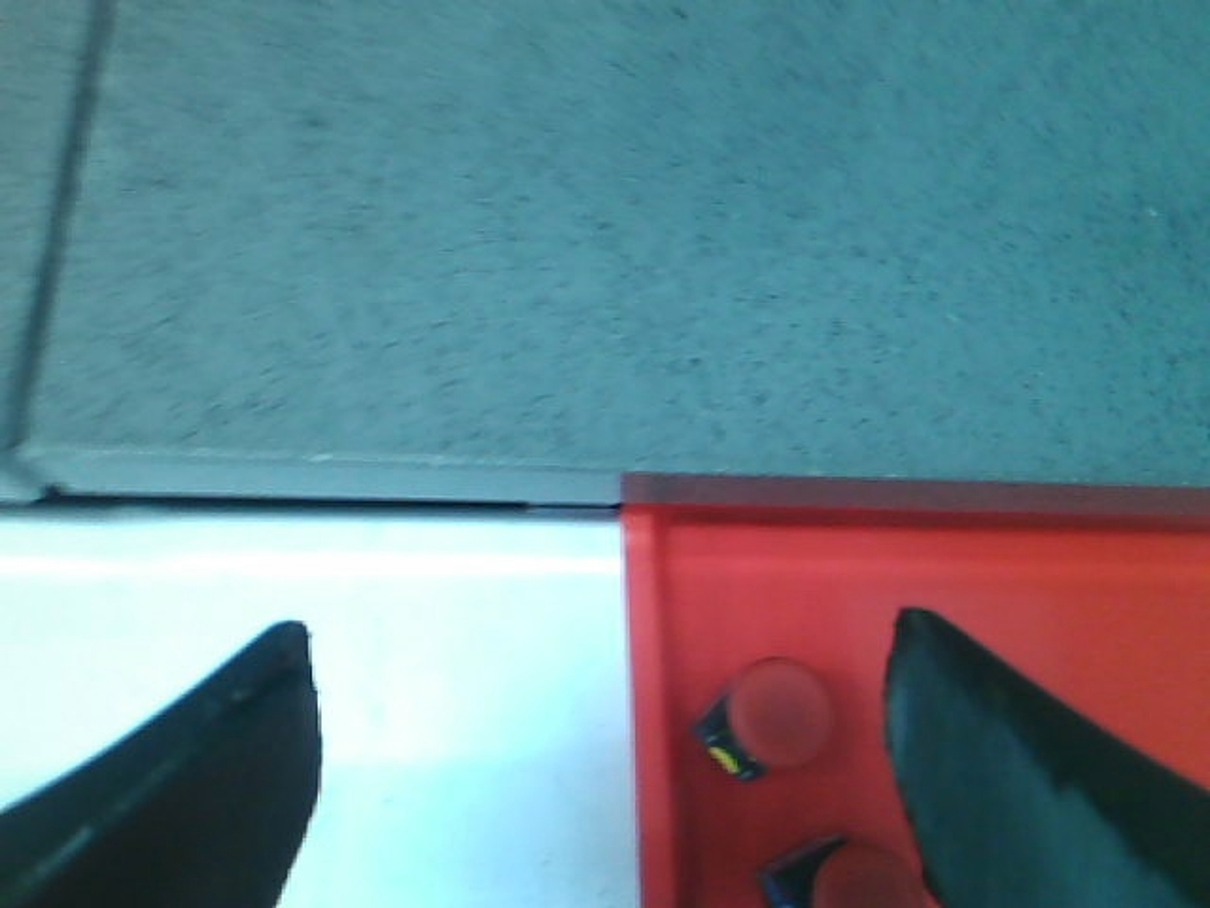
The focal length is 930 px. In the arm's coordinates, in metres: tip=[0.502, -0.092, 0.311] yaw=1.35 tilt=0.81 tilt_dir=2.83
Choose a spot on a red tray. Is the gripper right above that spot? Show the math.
Red tray: pixel (1099, 610)
Spot straight below the gripper: (553, 820)
Gap right in the image ~ 0.248 m
Gap up in the image ~ 0.087 m
Image right, in the arm's axes = (cos(yaw), sin(yaw)) = (cos(1.35), sin(1.35)) = (0.219, 0.976)
Image up, in the arm's axes = (-sin(yaw), cos(yaw)) = (-0.976, 0.219)
Move = gap right * image right + gap up * image up = 0.248 * (0.219, 0.976) + 0.087 * (-0.976, 0.219) = (-0.031, 0.261) m
New position = tip + move = (0.502, -0.092) + (-0.031, 0.261) = (0.471, 0.169) m
Distance to move = sqrt((-0.031)**2 + 0.261**2) = 0.263 m
Lined up (within 0.02 m)? 0.263 >= 0.02, so no
